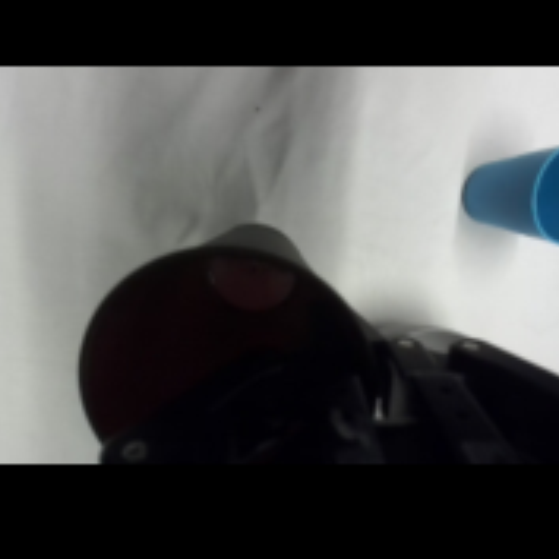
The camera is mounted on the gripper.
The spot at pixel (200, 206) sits 30.6cm from the camera.
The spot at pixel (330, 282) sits 35.4cm from the camera.
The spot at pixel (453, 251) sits 38.8cm from the camera.
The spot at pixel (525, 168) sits 30.7cm from the camera.
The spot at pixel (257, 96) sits 30.1cm from the camera.
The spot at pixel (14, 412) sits 29.7cm from the camera.
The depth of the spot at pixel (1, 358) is 28.6cm.
